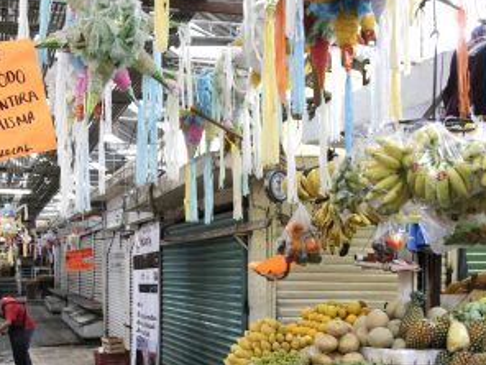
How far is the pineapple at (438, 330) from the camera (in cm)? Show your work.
Edge pixels: (440, 316), (440, 348)
Real size ≈ 27.6 cm
Size in the image = 348 − 316 = 32 px
Focal length ≈ 670 px
Distance = focal length × real size / size in the image = 670 × 27.6 / 32 = 577.9 cm
